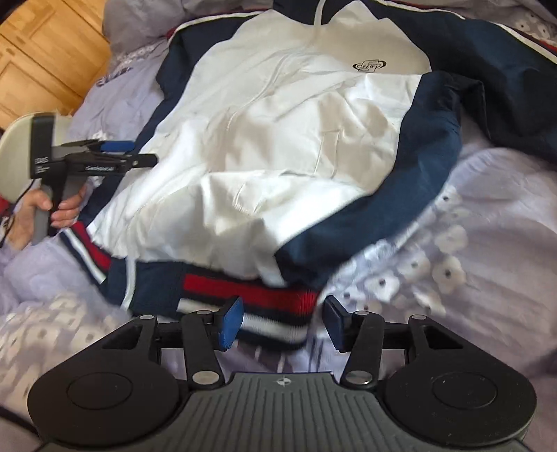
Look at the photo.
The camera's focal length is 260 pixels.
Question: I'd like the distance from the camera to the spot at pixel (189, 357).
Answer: 0.064 m

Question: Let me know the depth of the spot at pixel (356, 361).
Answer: 0.063 m

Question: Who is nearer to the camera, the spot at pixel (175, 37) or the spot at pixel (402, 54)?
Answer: The spot at pixel (402, 54)

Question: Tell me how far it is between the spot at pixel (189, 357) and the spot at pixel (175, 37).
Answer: 0.596 m

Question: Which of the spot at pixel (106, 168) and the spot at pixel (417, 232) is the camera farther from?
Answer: The spot at pixel (106, 168)

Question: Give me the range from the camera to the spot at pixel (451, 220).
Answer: 0.173 m

